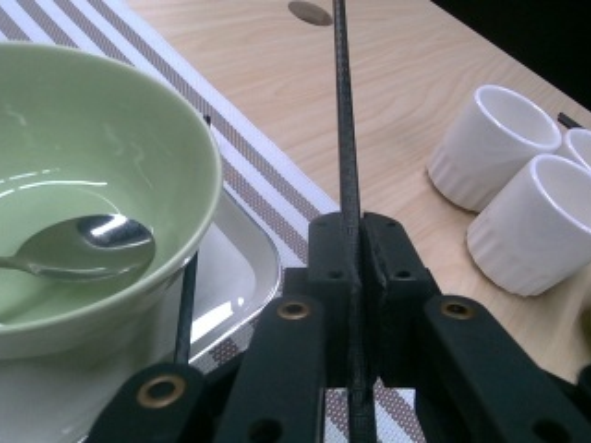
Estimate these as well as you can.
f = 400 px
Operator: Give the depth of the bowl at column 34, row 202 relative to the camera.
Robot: 18.1 cm.
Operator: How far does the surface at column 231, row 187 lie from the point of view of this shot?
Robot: 23.6 cm.
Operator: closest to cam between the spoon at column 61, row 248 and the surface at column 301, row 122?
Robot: The spoon at column 61, row 248.
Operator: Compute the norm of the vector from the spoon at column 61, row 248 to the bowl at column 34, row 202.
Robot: 3.8 cm.
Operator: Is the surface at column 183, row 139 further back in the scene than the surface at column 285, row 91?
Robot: No.
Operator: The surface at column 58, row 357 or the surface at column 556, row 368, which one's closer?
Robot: The surface at column 58, row 357.
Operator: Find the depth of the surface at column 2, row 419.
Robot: 14.0 cm.
